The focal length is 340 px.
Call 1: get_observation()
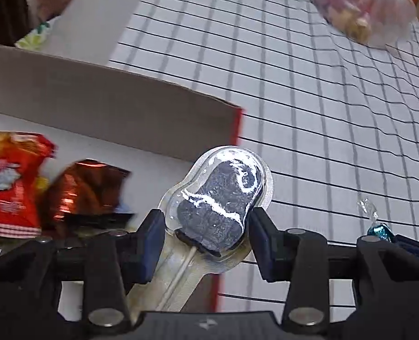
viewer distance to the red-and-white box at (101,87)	303 mm
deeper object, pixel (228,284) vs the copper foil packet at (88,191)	pixel (228,284)
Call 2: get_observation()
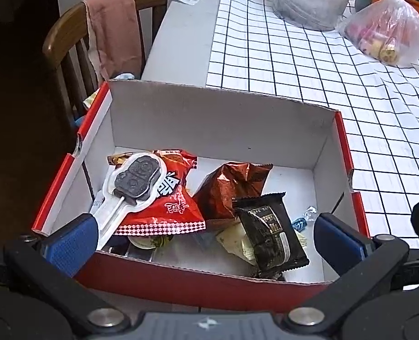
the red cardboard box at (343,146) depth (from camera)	344 mm
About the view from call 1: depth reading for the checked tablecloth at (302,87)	490 mm
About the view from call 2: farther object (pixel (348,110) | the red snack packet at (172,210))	pixel (348,110)
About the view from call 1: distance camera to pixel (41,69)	291 mm
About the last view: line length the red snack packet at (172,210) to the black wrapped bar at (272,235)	94 mm
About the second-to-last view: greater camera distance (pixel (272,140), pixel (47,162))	pixel (272,140)
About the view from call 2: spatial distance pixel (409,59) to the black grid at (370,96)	213 mm
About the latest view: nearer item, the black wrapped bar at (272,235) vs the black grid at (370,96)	the black wrapped bar
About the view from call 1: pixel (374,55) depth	587 mm
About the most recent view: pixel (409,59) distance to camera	672 mm
